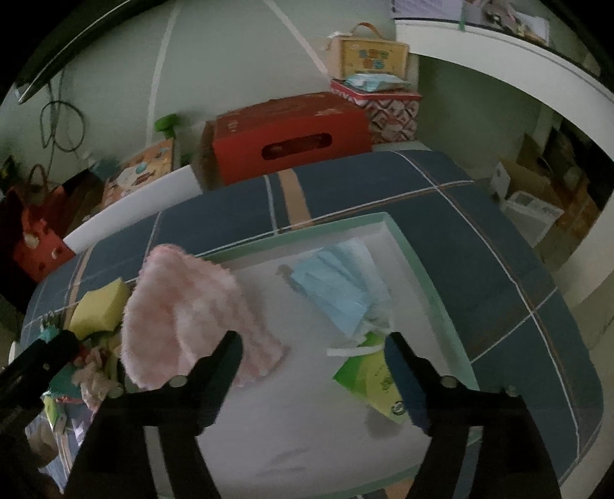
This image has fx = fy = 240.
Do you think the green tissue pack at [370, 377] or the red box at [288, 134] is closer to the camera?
The green tissue pack
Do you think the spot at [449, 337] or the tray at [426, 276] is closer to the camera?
The spot at [449, 337]
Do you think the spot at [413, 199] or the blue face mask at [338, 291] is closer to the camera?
The blue face mask at [338, 291]
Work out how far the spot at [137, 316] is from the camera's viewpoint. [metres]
~0.152 metres
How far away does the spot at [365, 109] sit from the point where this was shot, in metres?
~0.425 metres
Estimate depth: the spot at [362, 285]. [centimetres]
~18.9 centimetres
